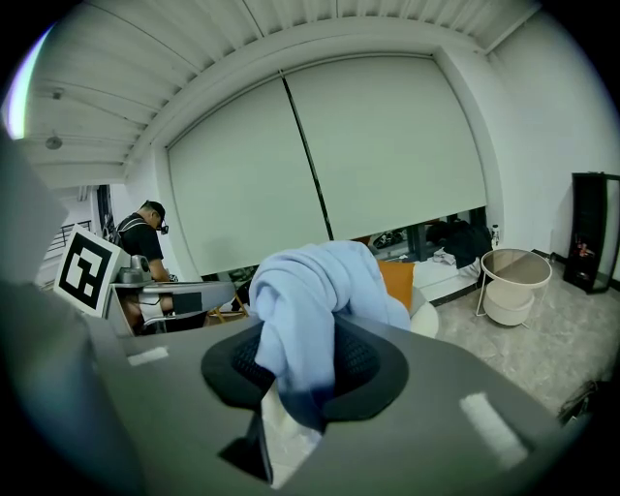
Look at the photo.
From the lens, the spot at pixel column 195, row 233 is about 148.2 cm away.
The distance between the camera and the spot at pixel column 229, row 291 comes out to 16.2 cm.
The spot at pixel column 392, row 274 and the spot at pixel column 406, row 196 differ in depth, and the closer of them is the spot at pixel column 392, row 274.
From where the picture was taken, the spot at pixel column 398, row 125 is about 88.6 cm away.
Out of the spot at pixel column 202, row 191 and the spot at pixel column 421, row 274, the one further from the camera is the spot at pixel column 202, row 191.
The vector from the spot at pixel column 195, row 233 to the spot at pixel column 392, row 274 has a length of 201.8 cm.
